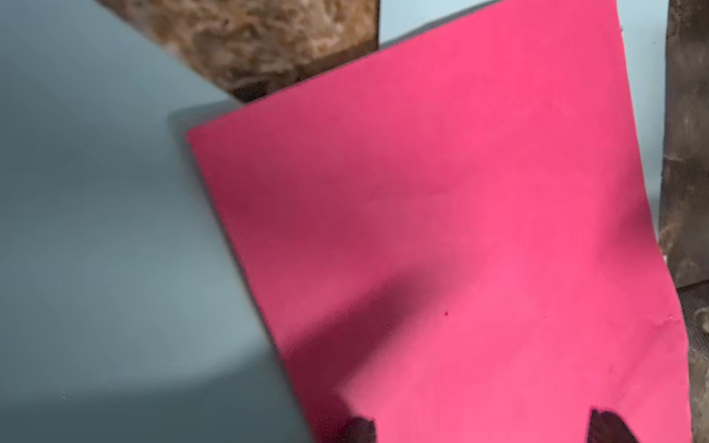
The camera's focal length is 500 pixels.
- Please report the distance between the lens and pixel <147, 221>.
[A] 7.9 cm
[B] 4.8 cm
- [A]
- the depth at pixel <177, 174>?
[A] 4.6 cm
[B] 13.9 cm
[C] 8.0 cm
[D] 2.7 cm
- [C]
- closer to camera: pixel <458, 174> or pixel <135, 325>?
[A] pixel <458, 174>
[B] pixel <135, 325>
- [B]
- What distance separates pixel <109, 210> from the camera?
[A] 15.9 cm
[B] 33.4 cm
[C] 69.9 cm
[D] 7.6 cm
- [D]
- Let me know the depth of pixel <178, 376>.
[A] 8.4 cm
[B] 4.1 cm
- [A]
